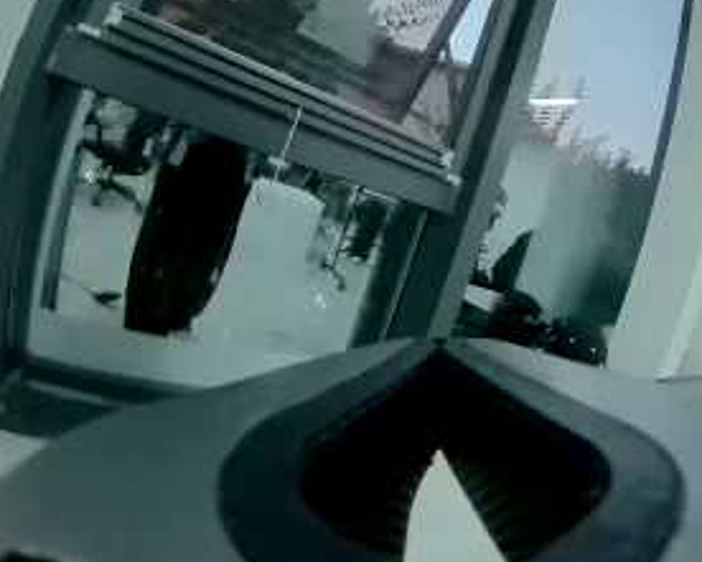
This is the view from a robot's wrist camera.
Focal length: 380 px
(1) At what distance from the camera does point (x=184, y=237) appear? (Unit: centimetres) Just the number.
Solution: 75.2
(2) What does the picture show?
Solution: A tilted view past a dark gripper towards a dark-framed window, with an office-like room containing chairs and a white box-shaped object visible in the glass.
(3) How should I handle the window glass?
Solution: Avoid knocking or pressing hard on it, since glass can crack.
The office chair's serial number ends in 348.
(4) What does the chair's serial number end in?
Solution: 348
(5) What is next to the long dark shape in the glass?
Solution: A white box-shaped object is next to it, on its right.
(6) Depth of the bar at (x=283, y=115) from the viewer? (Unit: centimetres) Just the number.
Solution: 58.2
